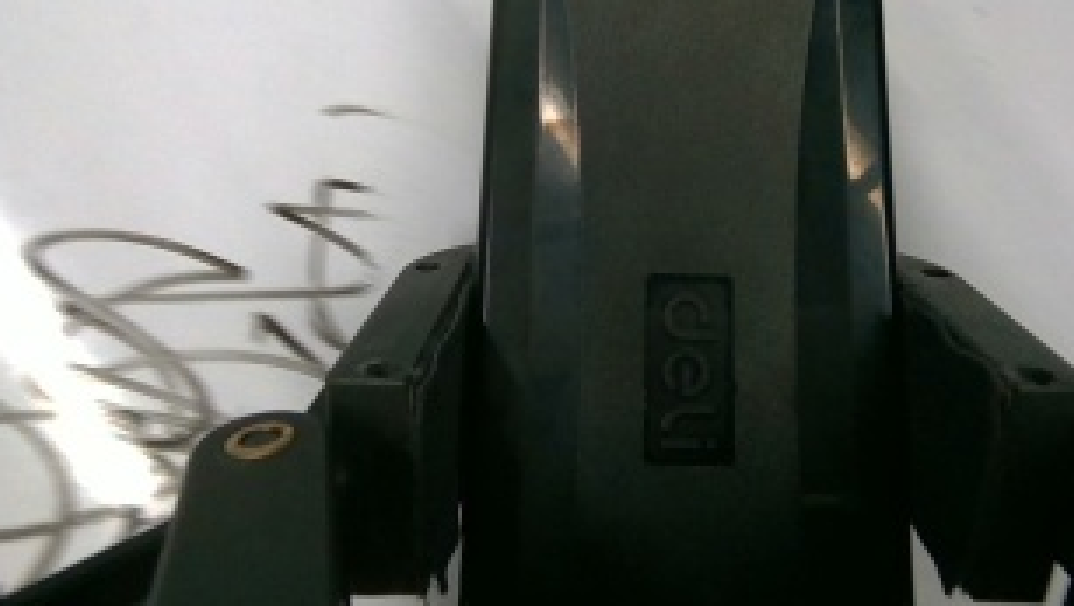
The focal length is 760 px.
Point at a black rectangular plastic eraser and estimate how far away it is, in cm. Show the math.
Location: (690, 537)
Edges: (484, 271), (890, 271)
Size in pixels = 890 - 484 = 406 px
Physical size: about 4.1 cm
Distance = focal length * physical size / size in pixels = 760 * 4.1 / 406 = 7.7 cm
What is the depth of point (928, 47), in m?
0.139
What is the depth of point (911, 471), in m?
0.075
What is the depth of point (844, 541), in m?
0.072
